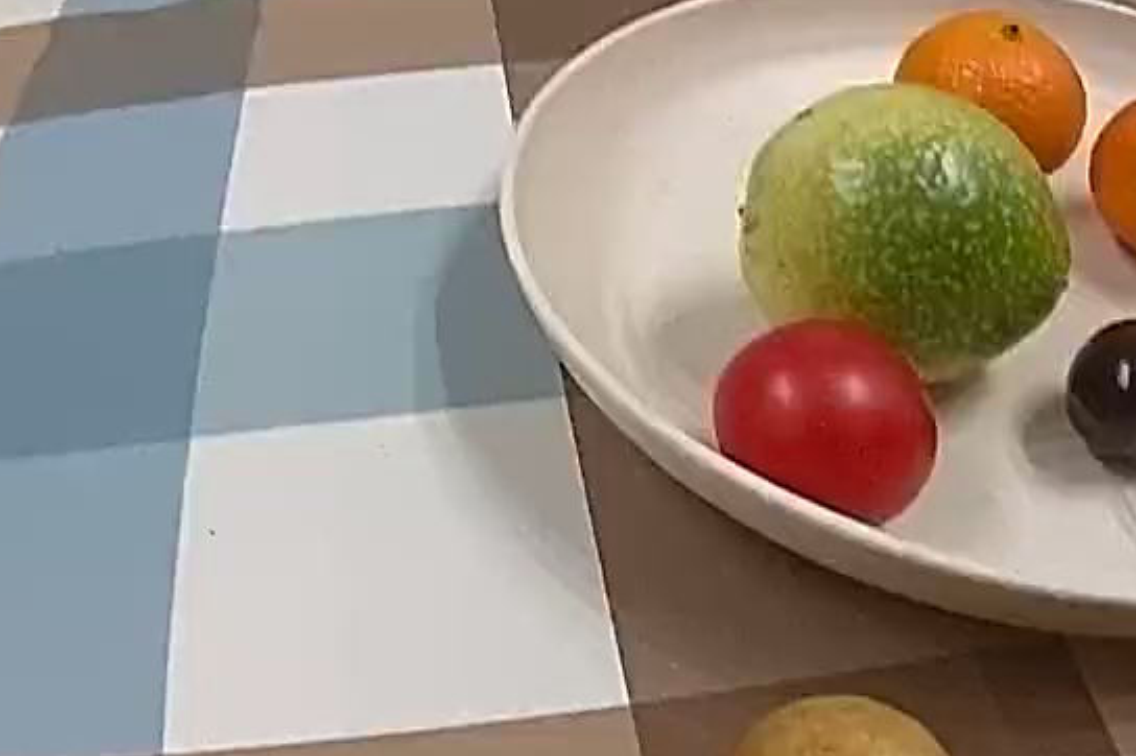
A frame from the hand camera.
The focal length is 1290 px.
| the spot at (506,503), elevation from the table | 0.0 cm |
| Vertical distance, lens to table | 14.4 cm |
